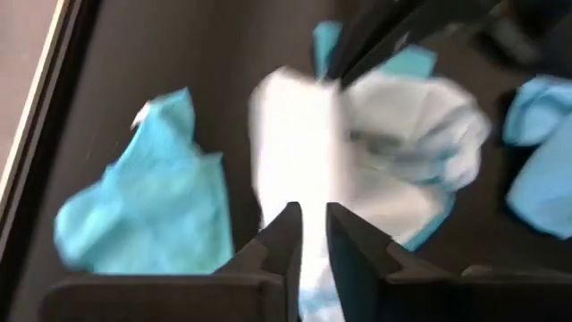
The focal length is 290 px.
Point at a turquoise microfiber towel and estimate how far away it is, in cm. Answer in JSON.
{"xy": [144, 224], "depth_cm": 32.9}
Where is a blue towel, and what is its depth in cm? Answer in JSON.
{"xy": [539, 119], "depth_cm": 36.2}
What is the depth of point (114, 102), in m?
0.358
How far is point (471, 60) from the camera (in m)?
0.390
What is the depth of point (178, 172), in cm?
33.3
